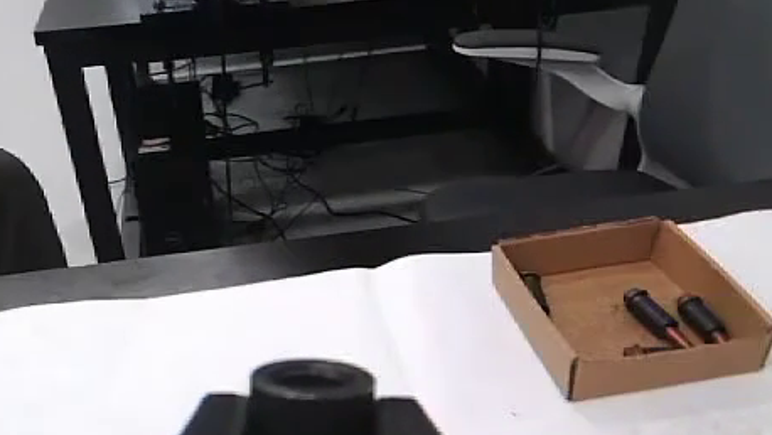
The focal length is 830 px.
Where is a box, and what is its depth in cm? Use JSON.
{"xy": [587, 265], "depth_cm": 72.3}
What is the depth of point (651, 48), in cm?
157.3
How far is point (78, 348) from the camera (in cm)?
67.9
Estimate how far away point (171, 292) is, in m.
0.74
